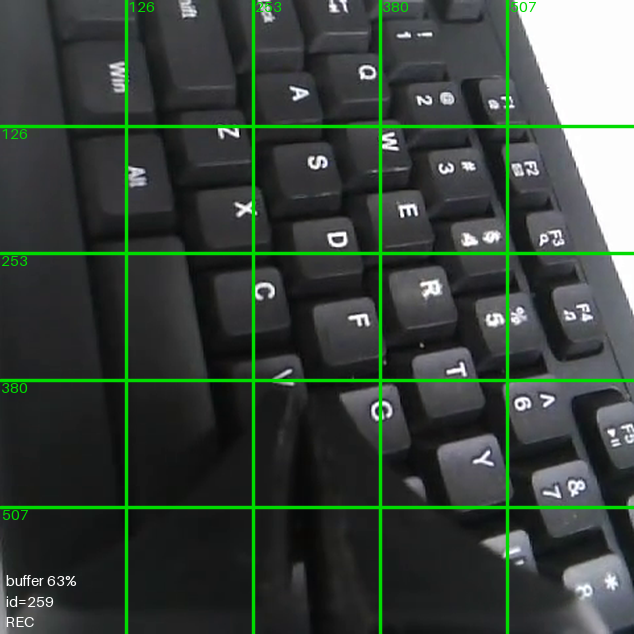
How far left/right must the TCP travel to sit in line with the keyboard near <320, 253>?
0.5cm right
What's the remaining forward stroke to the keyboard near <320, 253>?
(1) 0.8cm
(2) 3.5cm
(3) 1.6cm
(2) 3.5cm
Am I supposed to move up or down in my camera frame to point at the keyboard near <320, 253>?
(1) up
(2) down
(1) up
